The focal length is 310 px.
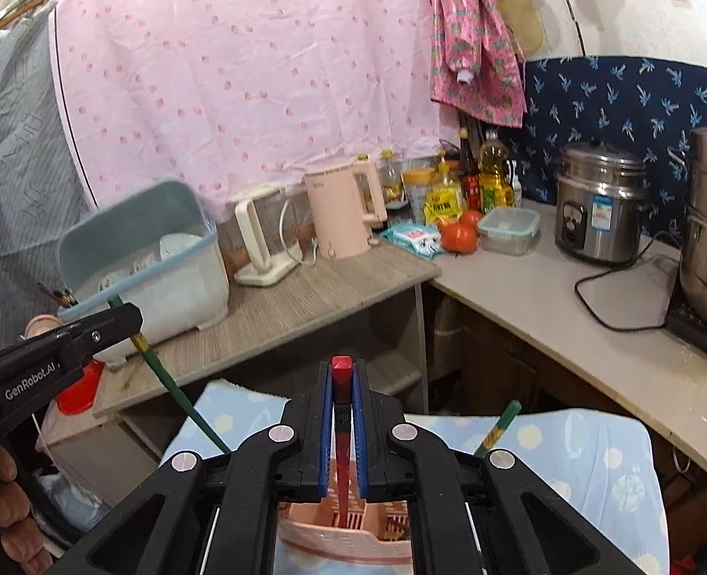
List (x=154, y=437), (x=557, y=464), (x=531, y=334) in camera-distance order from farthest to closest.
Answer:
(x=154, y=437)
(x=531, y=334)
(x=557, y=464)

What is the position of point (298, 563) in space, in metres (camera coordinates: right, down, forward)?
(-0.059, 0.310, 0.249)

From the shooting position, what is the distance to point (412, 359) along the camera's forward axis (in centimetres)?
88.4

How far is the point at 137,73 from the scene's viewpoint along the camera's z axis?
503 mm

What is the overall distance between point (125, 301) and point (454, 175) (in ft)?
2.831

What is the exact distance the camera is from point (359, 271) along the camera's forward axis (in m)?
0.721

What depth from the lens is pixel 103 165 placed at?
0.574 m

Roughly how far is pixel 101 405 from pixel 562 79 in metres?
1.421

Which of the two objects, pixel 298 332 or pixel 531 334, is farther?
pixel 298 332

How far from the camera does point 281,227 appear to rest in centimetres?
71.8

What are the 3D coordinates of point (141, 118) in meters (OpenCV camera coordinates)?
(-0.527, -0.432, 0.572)

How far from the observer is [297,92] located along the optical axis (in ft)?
2.421

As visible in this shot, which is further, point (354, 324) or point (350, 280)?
point (354, 324)

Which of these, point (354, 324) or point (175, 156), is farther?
point (354, 324)

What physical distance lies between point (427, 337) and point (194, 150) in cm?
82.9

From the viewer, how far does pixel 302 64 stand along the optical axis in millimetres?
709

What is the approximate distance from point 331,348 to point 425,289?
38.7cm

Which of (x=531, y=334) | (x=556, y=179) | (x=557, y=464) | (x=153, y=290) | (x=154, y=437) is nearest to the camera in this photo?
(x=557, y=464)

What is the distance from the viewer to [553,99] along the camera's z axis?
2.285 ft

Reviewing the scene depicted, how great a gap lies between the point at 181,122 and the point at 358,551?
0.883m

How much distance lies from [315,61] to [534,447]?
993 millimetres

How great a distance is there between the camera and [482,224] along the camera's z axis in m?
0.724

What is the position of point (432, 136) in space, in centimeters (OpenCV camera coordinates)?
(27.7, -52.9, 98.7)
